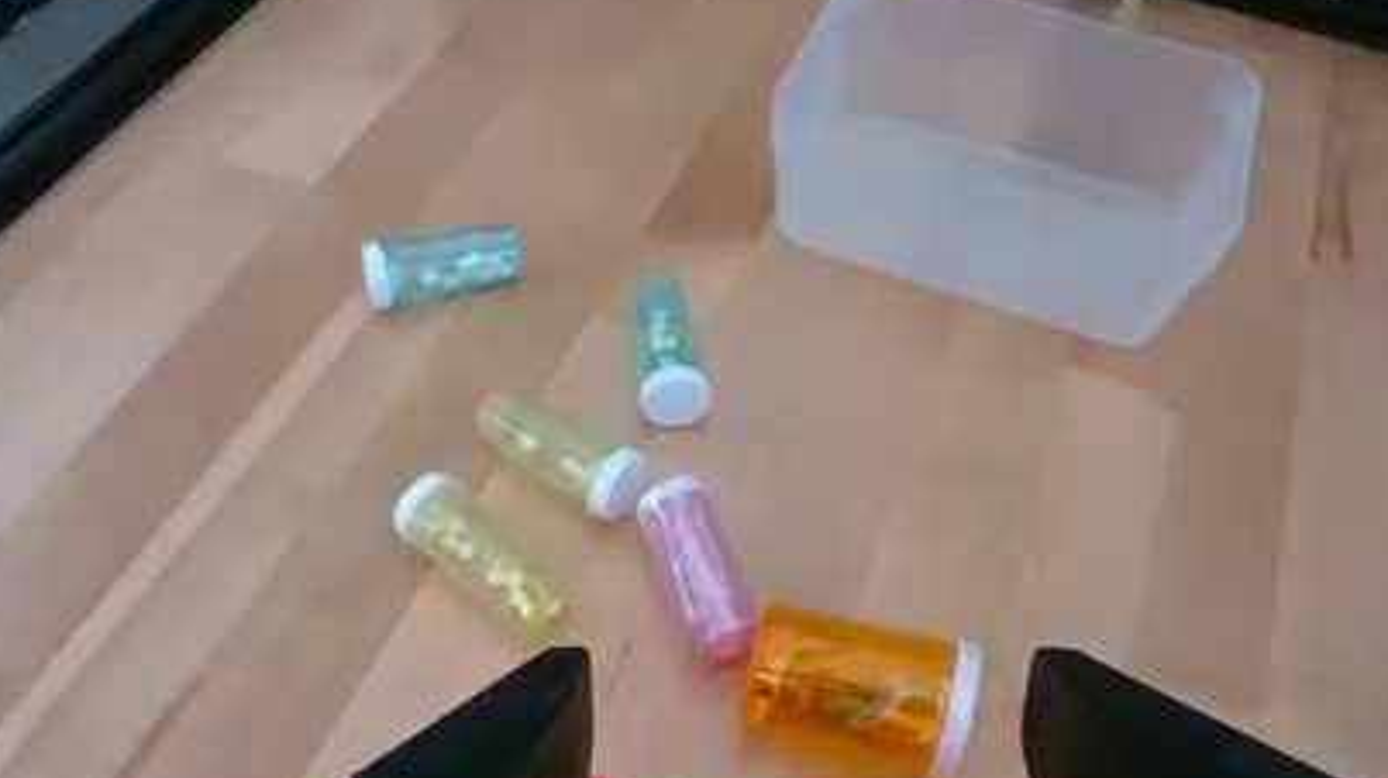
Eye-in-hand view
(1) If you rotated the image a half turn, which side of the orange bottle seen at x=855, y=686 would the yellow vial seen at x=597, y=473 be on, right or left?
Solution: right
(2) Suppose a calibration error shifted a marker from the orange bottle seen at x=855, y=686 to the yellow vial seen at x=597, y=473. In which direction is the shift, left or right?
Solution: left
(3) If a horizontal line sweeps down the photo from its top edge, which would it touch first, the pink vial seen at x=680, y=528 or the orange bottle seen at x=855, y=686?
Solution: the pink vial
